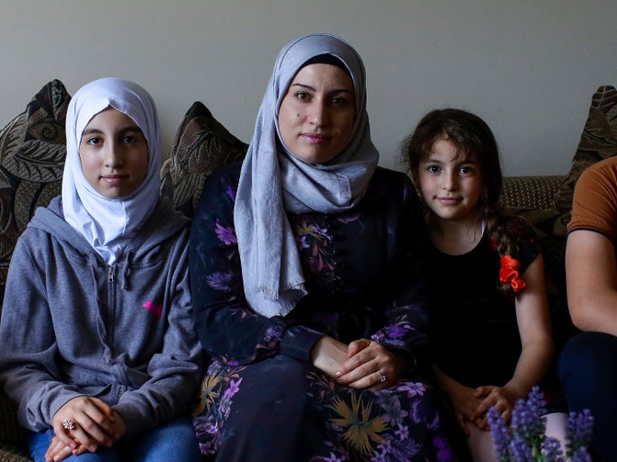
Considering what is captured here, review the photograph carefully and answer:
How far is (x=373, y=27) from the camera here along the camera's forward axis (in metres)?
2.70

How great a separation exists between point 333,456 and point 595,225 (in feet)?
2.42

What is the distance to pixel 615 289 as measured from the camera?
2.04 meters

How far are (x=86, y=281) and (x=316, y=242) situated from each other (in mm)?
452

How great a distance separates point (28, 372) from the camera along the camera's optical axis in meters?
1.93

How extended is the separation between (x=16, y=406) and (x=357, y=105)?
2.97 ft

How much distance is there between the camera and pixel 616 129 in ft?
8.56

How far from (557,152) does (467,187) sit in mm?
833

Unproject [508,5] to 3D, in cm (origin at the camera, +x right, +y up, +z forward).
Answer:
(55, 62, 276)

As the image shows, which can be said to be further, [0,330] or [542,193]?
[542,193]

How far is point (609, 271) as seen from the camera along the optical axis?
205cm

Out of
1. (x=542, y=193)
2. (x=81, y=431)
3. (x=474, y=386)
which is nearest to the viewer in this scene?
(x=81, y=431)

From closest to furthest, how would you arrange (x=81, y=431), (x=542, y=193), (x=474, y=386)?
(x=81, y=431)
(x=474, y=386)
(x=542, y=193)

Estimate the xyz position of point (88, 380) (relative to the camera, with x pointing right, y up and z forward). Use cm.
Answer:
(-41, -28, 196)

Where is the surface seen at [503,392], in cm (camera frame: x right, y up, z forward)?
(38, -32, 199)

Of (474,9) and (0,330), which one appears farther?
(474,9)

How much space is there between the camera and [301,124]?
202 centimetres

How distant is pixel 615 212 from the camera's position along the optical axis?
2.11 metres

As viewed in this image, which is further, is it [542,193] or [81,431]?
[542,193]

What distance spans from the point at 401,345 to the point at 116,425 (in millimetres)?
540

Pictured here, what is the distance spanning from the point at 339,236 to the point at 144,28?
0.90 m

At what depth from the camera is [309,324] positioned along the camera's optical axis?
2.02 meters

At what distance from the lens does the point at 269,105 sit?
81.1 inches
